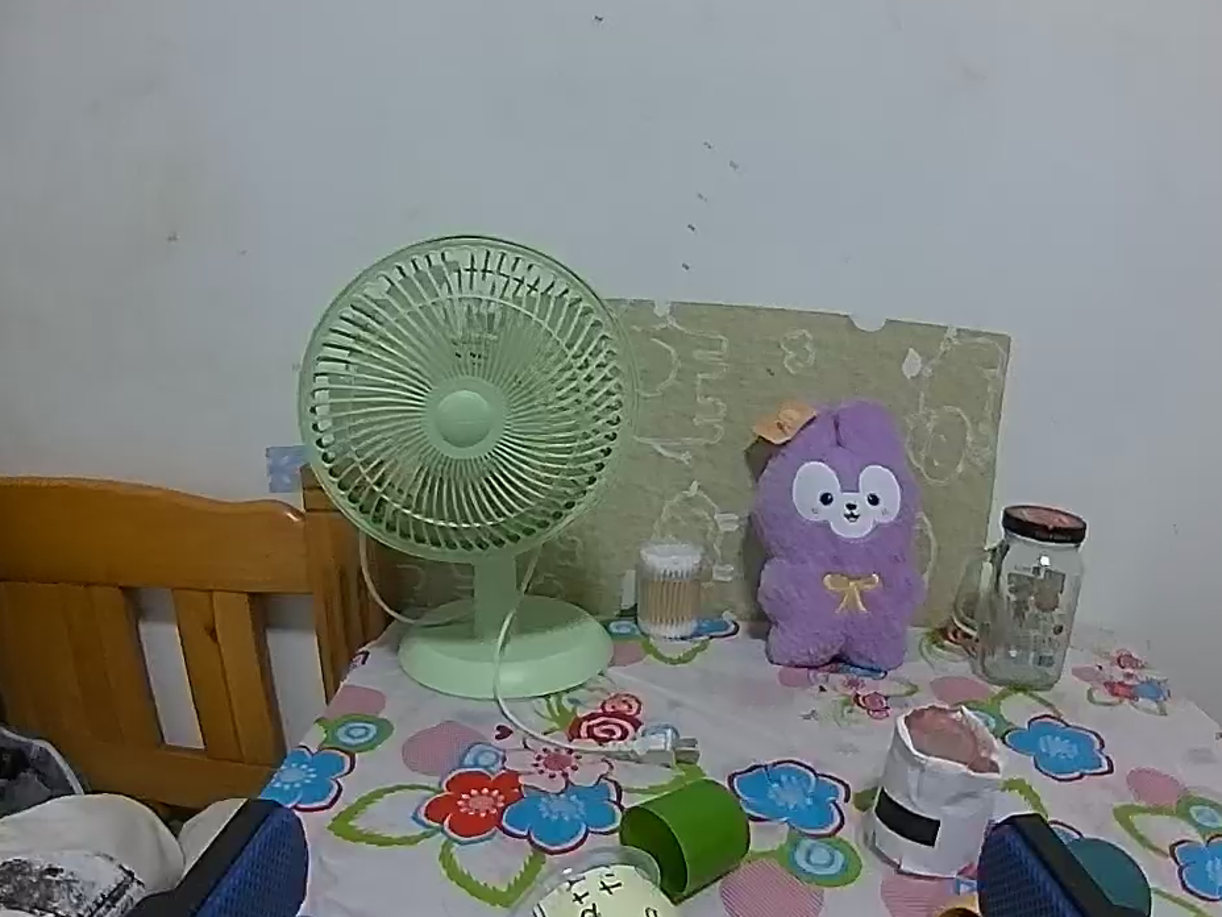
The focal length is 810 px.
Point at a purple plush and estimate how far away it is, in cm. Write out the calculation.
Location: (838, 502)
Endpoints: (829, 408), (844, 658)
Span in the image = √((844 - 829)² + (658 - 408)²) = 250 px
Actual span ≈ 21.2 cm
Distance = focal length · actual span / span in the image = 810 · 21.2 / 250 = 68.7 cm
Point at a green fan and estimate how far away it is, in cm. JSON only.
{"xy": [465, 407], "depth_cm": 48.0}
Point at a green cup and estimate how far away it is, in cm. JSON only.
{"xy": [691, 829], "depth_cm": 37.9}
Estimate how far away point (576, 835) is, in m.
0.439
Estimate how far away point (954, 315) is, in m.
0.671
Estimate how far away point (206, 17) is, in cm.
56.4
